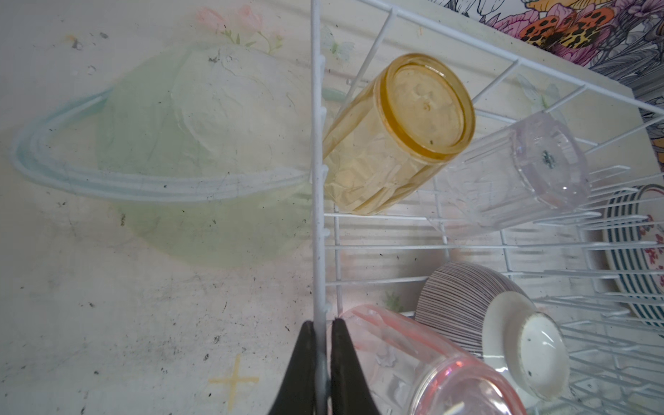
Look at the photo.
The z-distance from the camera to pixel (490, 355) is 0.168 metres.
Looking through the camera, pixel (84, 375) is about 0.145 metres away.
The distance from the camera to pixel (119, 228) comes out to 0.164 metres.
The vector from pixel (84, 375) to pixel (252, 201) has a length of 0.142 metres.
Comparing pixel (252, 201) and pixel (327, 373), the more distant object is pixel (252, 201).
The image puts pixel (65, 35) at a depth of 0.174 metres.
Along the camera's viewing axis, pixel (101, 248) is 0.159 metres out.
